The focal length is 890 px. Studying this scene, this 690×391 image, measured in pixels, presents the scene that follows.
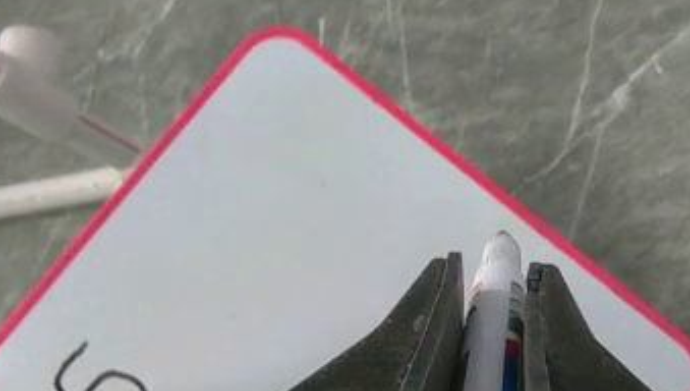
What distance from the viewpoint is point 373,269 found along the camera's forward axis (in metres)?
0.469

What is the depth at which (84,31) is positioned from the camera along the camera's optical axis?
838 millimetres

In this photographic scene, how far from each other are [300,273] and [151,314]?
0.077 m

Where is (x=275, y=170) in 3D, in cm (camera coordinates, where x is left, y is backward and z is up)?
(3.3, -47.2, 1.3)

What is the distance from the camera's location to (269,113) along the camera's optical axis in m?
0.464

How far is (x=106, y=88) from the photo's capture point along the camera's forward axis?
793 mm

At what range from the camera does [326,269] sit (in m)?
0.472

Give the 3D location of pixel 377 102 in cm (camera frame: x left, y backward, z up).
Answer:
(-1.8, -46.0, 4.8)

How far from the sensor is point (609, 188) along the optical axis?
533mm

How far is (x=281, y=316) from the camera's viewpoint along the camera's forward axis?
475mm

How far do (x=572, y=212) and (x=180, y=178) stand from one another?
0.233 metres

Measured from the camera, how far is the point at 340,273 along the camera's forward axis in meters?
0.472

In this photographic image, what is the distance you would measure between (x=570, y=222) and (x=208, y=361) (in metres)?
0.226

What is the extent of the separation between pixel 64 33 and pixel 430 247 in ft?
1.683

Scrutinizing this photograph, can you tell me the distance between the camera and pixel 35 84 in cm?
58.6

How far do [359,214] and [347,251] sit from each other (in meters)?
0.020

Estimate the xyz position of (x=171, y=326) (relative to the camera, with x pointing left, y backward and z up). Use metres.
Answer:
(0.085, -0.479, -0.066)
